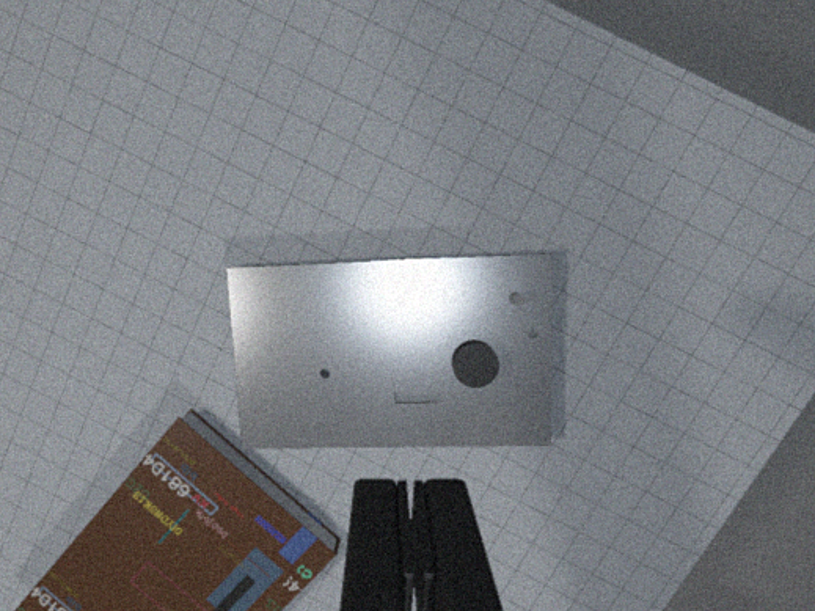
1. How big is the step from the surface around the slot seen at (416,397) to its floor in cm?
0.4
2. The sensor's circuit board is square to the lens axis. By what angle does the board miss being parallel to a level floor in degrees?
5
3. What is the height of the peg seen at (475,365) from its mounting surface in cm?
1.3
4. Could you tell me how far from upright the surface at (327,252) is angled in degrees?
90
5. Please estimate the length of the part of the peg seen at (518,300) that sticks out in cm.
1.2
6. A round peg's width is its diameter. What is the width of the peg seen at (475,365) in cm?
2.7
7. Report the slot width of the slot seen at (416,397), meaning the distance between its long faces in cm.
0.7
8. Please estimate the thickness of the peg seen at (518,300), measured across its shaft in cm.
0.7
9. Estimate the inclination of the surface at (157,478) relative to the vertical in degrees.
90
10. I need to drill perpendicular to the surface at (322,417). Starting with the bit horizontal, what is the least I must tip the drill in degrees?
90
